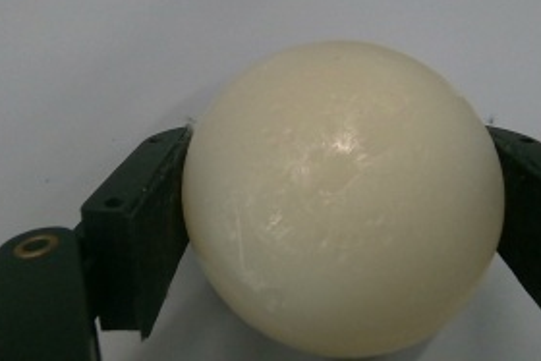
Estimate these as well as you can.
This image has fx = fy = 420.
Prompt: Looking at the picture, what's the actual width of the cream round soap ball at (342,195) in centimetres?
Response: 5.9 centimeters

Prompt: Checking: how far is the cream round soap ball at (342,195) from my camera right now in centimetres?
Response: 6.9 centimeters

